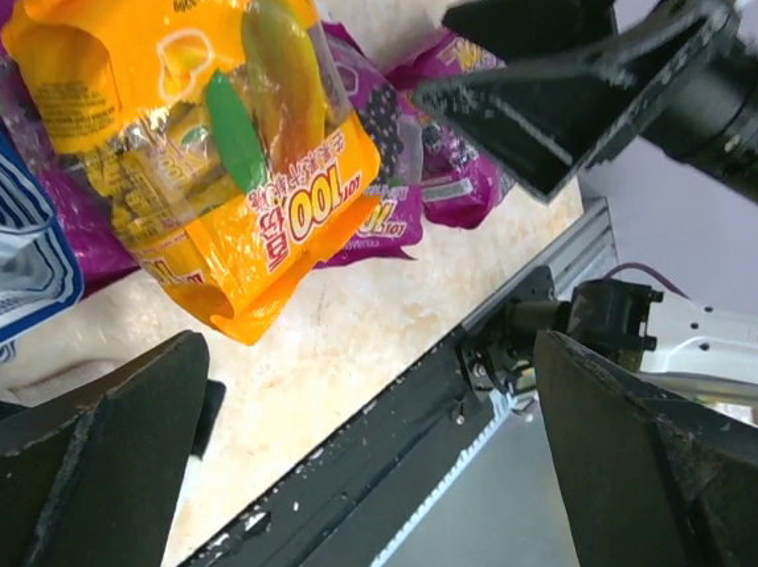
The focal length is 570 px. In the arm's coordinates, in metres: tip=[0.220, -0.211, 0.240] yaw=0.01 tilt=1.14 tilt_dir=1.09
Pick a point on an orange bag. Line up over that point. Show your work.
Orange bag: pixel (197, 130)
Spot straight below the gripper: (69, 316)
Gap right in the image ≈ 0.014 m
Gap up in the image ≈ 0.083 m
Image right, in the arm's axes = (cos(yaw), sin(yaw)) = (cos(0.01), sin(0.01)) = (1.000, 0.010)
Image up, in the arm's axes = (-sin(yaw), cos(yaw)) = (-0.010, 1.000)
Move = gap right · image right + gap up · image up = 0.014 · (1.000, 0.010) + 0.083 · (-0.010, 1.000) = (0.013, 0.083) m
Target = tip + move = (0.220, -0.211) + (0.013, 0.083) = (0.233, -0.128) m
Distance to move = √(0.013² + 0.083²) = 0.084 m
Lined up to begin with (within 0.02 m)? 0.084 ≥ 0.02, so no
